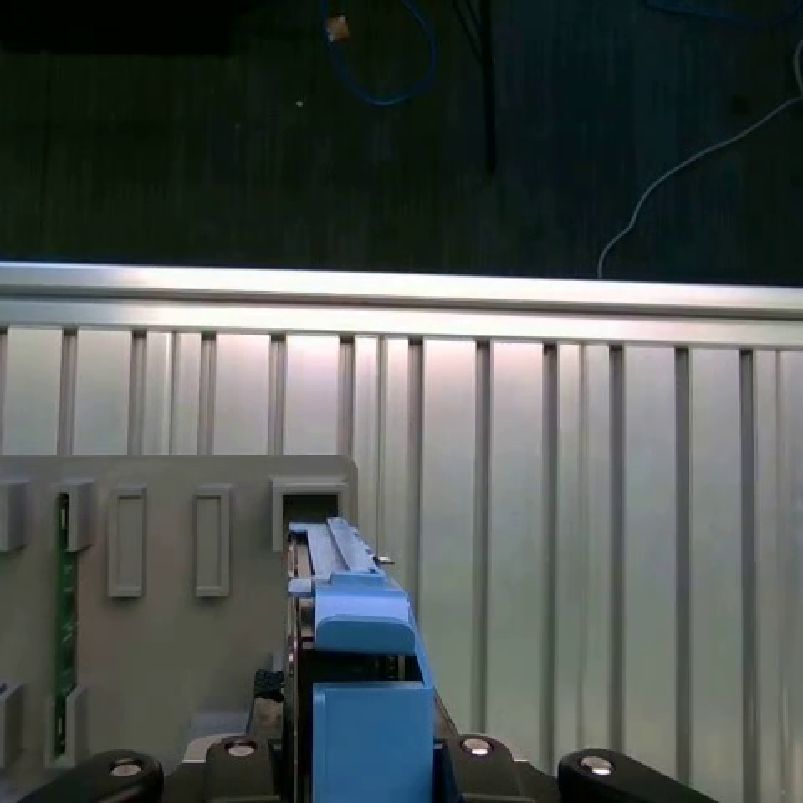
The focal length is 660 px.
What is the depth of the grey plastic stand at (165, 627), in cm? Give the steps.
True size ≈ 16.4 cm
Edges: (165, 457), (165, 762)
Size in the image = 762 - 457 = 305 px
Depth = focal length · true size / size in the image = 660 · 16.4 / 305 = 35.5 cm
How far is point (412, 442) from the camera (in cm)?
38.2
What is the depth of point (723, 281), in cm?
124.5
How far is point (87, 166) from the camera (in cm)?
120.9
